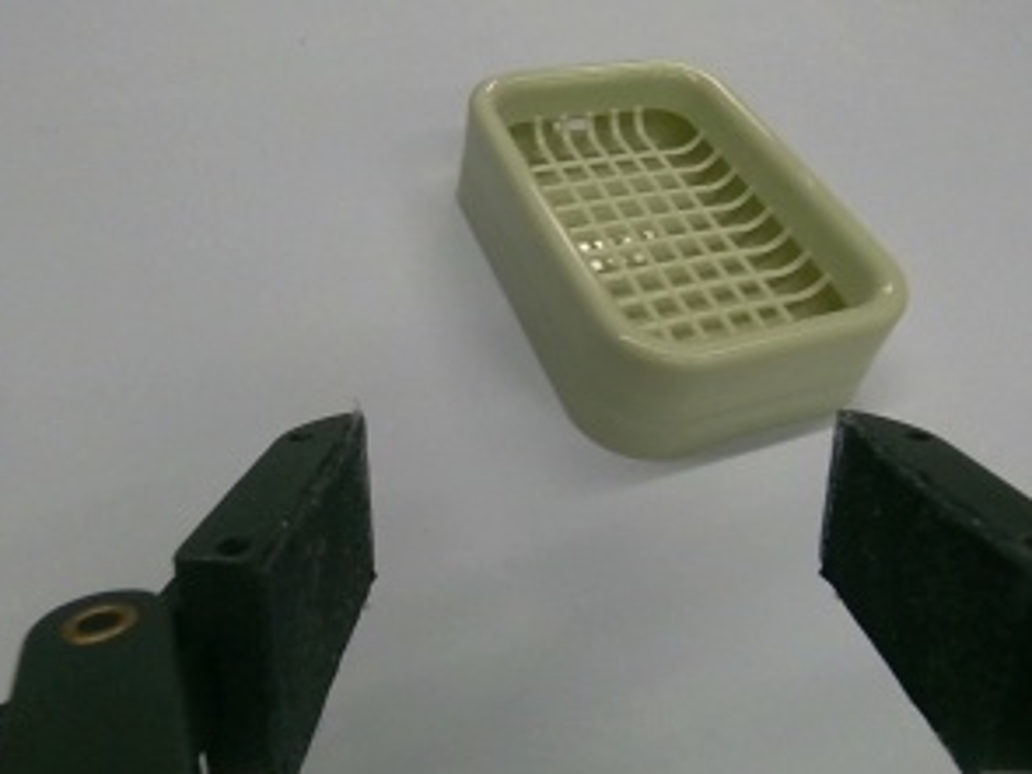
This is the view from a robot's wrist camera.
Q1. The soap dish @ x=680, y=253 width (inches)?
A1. Approx. 3.6 inches

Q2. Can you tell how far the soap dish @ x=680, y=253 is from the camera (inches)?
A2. Approx. 8.3 inches

